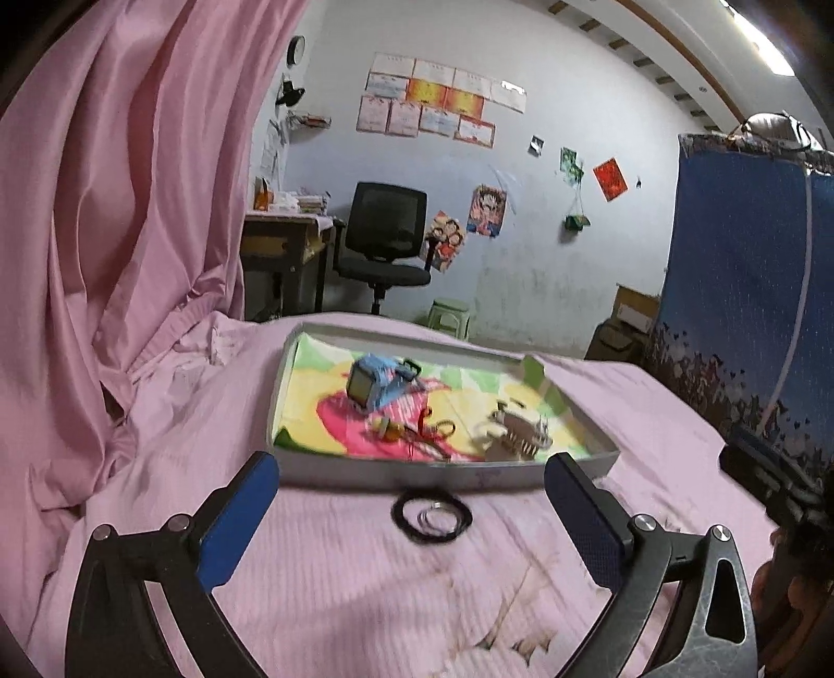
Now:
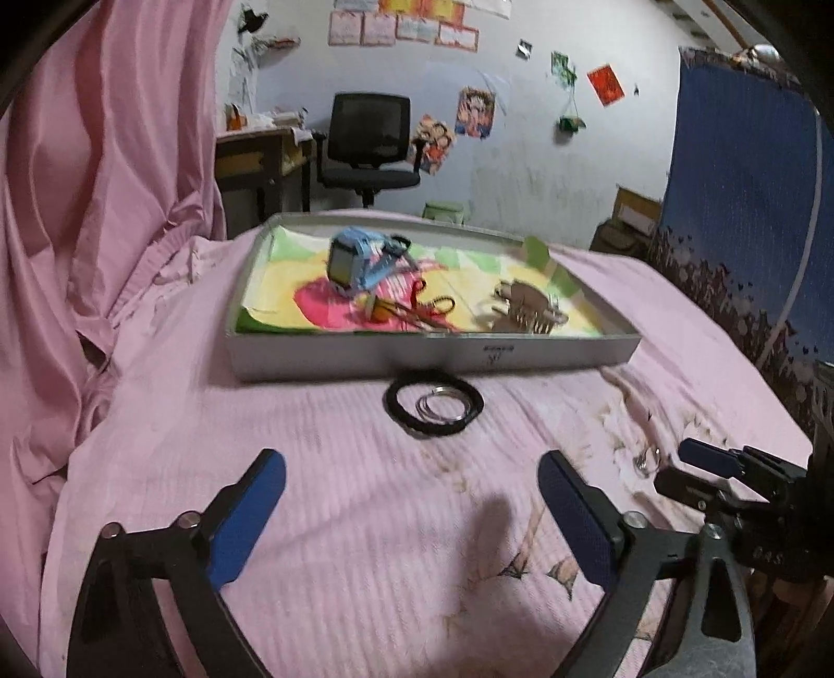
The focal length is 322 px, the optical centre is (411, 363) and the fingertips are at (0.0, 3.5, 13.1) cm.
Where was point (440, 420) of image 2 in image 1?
[436, 531]
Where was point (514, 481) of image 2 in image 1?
[490, 581]
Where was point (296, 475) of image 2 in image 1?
[323, 565]
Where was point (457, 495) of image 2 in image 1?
[445, 589]
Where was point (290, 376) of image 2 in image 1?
[315, 484]
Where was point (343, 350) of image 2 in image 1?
[363, 471]
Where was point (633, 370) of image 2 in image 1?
[610, 481]
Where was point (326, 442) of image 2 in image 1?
[346, 543]
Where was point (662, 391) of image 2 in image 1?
[636, 500]
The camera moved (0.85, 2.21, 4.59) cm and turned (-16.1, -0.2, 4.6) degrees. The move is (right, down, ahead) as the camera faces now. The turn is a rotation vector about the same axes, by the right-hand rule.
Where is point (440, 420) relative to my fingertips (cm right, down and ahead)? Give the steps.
Match in image 1: (436, 531)
Lens distortion: too large to triangulate
Estimated depth ≈ 16.8 cm
Right of the camera = (x − centre x) × depth ÷ focal length = (440 − 411) × 16.8 ÷ 322 = 1.5 cm
Down from the camera = (y − centre y) × depth ÷ focal length = (420 − 363) × 16.8 ÷ 322 = 3.0 cm
From the fingertips = (right, down, depth) − fingertips = (1.5, 3.0, 16.8) − (0.0, 3.5, 13.1) = (1.5, -0.5, 3.7) cm
Is that point where the fingertips would close? no
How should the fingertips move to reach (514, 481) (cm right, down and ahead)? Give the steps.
Match in image 1: (490, 581)
Lens distortion: too large to triangulate
Estimated depth ≈ 13.6 cm
Right of the camera ≈ 4.7 cm
Down from the camera ≈ 5.4 cm
From the fingertips = (right, down, depth) − fingertips = (4.7, 5.4, 13.6) − (0.0, 3.5, 13.1) = (4.7, 1.9, 0.5) cm
Is that point where the fingertips would close? no
